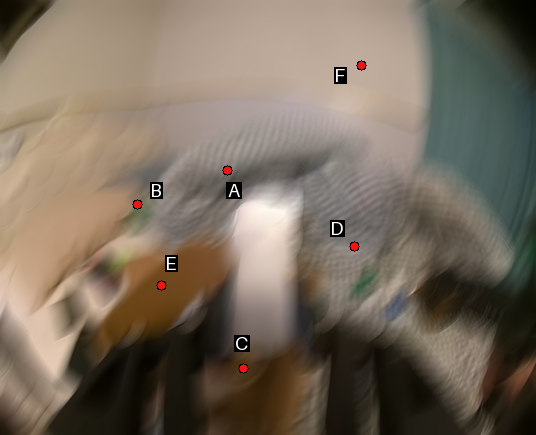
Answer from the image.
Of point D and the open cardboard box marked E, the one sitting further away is point D.
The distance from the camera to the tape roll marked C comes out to 30.3 centimeters.
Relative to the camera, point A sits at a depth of 45.8 centimeters.
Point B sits 65.7 centimeters from the camera.
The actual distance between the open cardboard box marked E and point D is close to 49.3 centimeters.
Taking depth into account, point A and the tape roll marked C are 41.4 centimeters apart.
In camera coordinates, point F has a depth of 88.5 centimeters.
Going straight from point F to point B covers 146.4 centimeters.
